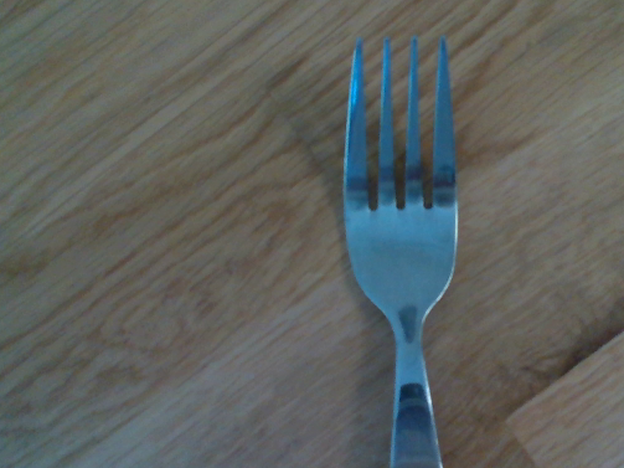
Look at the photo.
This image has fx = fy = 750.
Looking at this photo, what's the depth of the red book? I can't see the red book here.
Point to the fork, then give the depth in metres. x=401, y=246, 0.177 m
